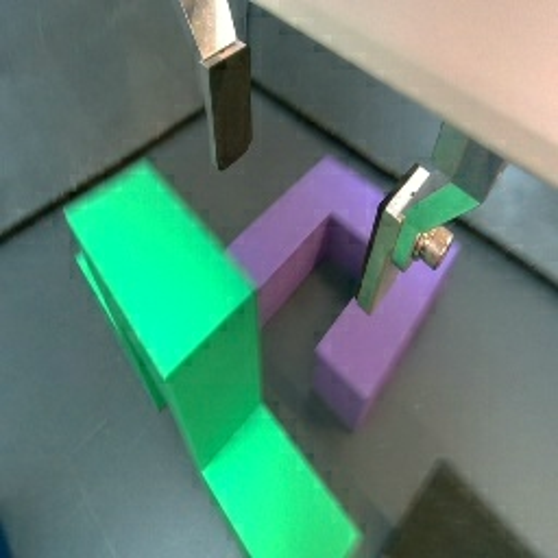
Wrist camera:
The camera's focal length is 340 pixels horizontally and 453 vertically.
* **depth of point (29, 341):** 8.0 inches
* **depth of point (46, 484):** 6.5 inches
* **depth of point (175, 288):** 3.8 inches
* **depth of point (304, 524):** 4.6 inches
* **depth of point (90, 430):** 7.0 inches
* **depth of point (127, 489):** 6.4 inches
